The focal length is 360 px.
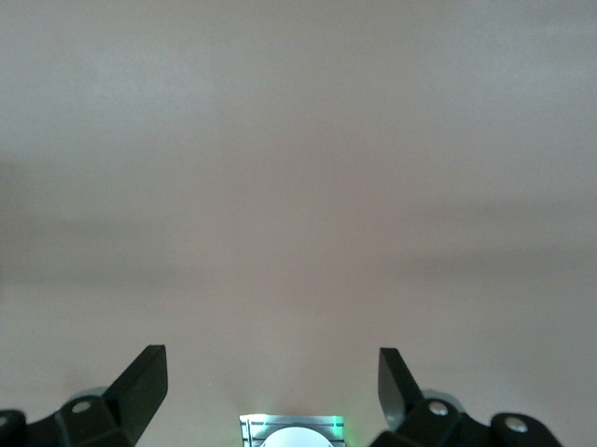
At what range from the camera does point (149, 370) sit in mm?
133

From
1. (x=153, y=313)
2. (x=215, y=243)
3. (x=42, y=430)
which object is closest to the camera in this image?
(x=42, y=430)

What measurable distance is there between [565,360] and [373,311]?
0.338m

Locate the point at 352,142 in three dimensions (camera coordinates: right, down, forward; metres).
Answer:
(0.076, -0.123, 0.535)

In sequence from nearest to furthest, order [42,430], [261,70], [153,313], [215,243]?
[42,430] < [261,70] < [215,243] < [153,313]

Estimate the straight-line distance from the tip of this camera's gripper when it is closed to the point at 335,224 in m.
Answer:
0.416

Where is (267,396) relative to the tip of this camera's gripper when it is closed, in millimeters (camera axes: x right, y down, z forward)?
(-52, 259, 504)

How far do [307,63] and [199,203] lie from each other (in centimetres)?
26.8

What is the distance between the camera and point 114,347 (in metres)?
0.661

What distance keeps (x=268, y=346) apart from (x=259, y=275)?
0.138 metres

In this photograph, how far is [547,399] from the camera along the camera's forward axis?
0.628 meters

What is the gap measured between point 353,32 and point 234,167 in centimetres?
25.6

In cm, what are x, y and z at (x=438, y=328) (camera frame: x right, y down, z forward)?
(23.3, 17.5, 60.6)

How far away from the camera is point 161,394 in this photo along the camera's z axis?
0.146 m

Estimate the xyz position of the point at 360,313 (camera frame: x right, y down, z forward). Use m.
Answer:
(0.100, 0.149, 0.608)

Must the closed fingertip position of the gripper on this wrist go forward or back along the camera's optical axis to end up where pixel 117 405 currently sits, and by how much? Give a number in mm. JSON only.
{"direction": "back", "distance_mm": 51}

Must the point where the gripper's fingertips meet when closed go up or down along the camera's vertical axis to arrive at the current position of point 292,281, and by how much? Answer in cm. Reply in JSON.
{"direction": "down", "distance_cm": 3.5}

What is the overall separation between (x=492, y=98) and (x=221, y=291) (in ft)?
1.677

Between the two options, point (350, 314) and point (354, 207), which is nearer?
point (354, 207)

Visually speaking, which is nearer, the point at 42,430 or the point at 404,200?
the point at 42,430

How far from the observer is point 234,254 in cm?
59.5

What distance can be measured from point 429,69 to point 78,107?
52.3 centimetres

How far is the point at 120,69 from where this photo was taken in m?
0.528

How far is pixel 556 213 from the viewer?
0.542 m

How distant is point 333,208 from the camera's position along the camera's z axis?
22.18 inches

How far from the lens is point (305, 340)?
2.065ft

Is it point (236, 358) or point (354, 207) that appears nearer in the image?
point (354, 207)
